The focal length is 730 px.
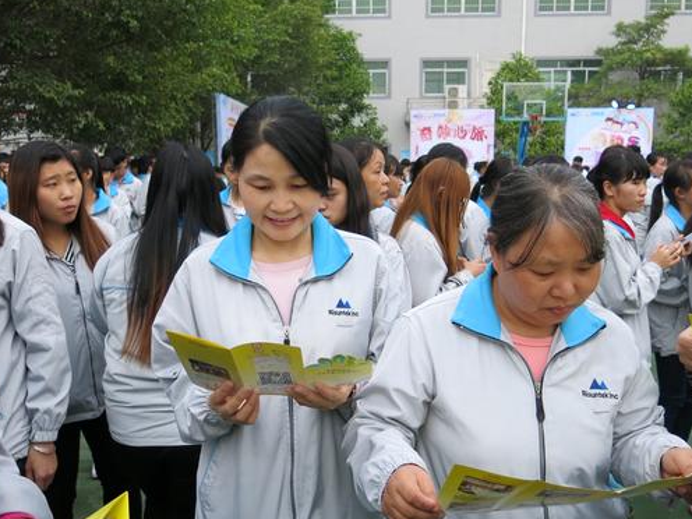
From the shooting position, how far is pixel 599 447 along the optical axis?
1573 mm

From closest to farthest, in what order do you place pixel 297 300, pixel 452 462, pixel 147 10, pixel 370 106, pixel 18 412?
pixel 452 462
pixel 297 300
pixel 18 412
pixel 147 10
pixel 370 106

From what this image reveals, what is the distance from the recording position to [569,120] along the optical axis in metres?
13.6

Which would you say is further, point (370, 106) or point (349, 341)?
point (370, 106)

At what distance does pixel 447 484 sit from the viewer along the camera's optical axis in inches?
48.2

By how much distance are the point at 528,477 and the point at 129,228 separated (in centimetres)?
319

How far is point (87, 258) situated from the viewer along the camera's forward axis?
314 cm

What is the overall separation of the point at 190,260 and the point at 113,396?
2.88 feet

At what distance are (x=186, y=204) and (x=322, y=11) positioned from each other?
2551 cm

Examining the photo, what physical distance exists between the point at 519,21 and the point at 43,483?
117 feet

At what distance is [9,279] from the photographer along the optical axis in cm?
241

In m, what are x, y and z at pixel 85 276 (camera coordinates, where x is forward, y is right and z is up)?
(3.09, -1.10, -0.07)

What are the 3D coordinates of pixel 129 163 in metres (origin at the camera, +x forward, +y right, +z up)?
(11.17, -3.30, 1.45)

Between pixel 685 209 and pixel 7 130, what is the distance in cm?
1119

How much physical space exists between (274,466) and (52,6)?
11185 mm

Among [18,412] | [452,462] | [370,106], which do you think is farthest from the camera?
[370,106]

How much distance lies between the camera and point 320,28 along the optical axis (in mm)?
23025

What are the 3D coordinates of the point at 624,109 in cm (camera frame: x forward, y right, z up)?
(1346, 507, 273)

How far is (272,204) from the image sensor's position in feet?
6.22

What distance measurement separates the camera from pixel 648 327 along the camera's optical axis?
3.69 meters

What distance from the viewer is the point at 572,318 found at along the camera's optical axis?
1638 mm

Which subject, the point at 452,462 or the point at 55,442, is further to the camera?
the point at 55,442

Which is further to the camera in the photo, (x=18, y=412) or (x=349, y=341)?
(x=18, y=412)
